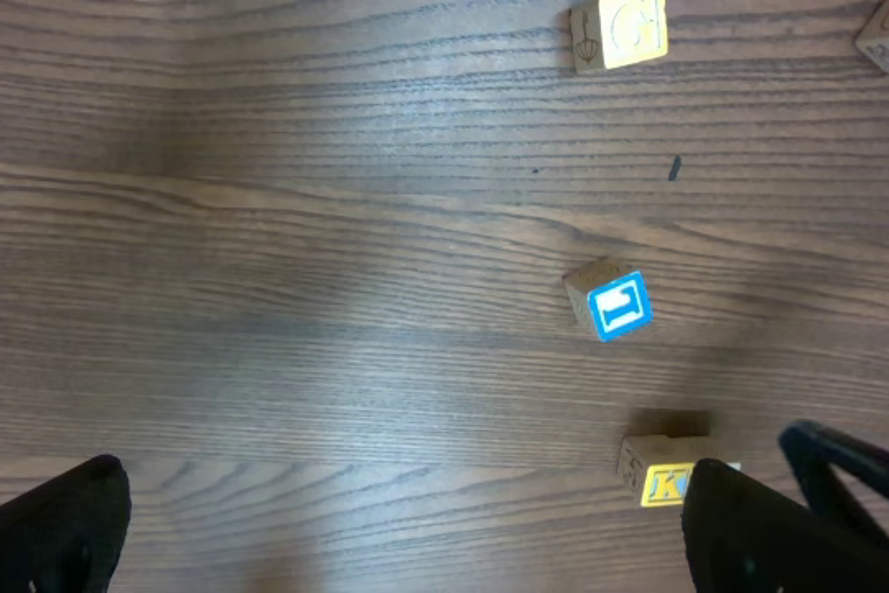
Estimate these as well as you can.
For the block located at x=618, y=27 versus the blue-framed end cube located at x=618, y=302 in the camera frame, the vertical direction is up.
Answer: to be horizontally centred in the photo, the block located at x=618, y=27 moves left.
